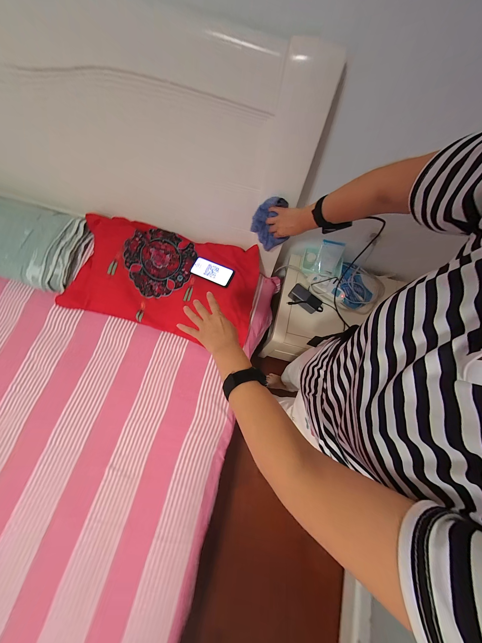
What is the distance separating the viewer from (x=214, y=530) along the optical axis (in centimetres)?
144.5

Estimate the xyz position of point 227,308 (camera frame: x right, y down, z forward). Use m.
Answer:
(-0.051, -0.051, 0.779)

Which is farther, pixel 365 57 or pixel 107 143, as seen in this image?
pixel 107 143

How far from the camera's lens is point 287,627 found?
1.090 metres

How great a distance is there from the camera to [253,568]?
1303 mm

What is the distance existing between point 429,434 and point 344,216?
40.9cm

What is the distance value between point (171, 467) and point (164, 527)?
0.152 meters

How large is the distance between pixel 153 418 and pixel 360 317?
0.883 metres

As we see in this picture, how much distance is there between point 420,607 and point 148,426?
0.736 metres

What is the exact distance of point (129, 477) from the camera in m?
0.645

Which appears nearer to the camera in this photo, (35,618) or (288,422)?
(288,422)

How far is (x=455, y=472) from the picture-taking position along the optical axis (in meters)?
0.145

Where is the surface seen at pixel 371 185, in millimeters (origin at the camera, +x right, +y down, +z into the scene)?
(217, -227, 339)

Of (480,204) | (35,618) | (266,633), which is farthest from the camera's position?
(266,633)

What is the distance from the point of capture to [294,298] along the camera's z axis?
0.848 meters

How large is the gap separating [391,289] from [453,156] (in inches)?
31.84

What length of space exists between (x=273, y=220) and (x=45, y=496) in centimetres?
109.2

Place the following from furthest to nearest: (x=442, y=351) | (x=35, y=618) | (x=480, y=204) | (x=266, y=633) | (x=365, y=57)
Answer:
(x=266, y=633), (x=35, y=618), (x=365, y=57), (x=480, y=204), (x=442, y=351)

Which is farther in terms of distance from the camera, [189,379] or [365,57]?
[189,379]

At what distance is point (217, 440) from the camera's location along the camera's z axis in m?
0.721

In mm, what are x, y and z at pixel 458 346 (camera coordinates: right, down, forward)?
(180, 21, 168)

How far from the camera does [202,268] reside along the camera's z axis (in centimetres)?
79.0

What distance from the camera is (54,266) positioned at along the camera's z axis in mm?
791
